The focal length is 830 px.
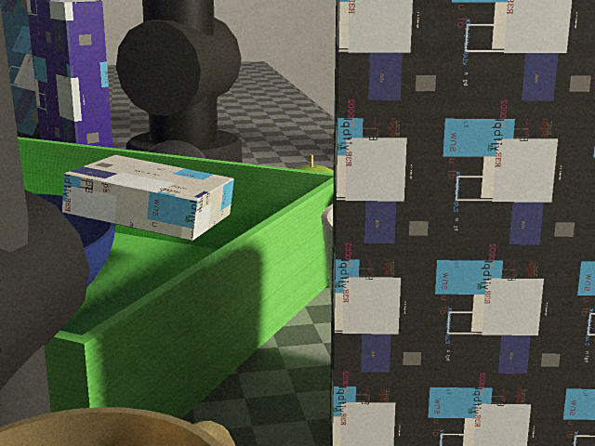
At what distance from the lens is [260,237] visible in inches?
19.30

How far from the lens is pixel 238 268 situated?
46.9 cm

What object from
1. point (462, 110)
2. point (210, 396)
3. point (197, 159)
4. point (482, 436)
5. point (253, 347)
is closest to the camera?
point (462, 110)

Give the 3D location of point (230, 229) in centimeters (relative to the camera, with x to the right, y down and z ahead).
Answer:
(-5.3, 0.5, 65.6)

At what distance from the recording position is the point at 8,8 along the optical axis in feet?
3.690

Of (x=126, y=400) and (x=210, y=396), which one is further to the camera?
(x=210, y=396)

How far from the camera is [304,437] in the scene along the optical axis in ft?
1.365

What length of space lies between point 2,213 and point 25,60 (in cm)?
84.9

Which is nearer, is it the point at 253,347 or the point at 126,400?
the point at 126,400

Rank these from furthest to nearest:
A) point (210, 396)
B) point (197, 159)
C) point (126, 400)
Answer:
point (197, 159) → point (210, 396) → point (126, 400)

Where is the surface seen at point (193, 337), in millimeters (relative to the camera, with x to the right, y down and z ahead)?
(-54, 60, 433)

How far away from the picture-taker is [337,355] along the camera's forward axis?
0.321 metres

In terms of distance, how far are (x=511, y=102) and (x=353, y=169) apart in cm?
6.0

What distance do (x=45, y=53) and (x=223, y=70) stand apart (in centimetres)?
17.9

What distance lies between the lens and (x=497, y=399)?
0.326 meters

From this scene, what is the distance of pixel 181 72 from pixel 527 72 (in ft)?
1.907

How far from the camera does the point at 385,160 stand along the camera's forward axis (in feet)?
0.973

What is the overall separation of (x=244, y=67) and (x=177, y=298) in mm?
1341

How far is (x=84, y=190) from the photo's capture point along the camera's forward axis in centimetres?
54.7

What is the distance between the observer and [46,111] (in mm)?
847

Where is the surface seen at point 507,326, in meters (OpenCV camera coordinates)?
(0.080, 0.039, 0.316)

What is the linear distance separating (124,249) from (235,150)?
0.250 meters
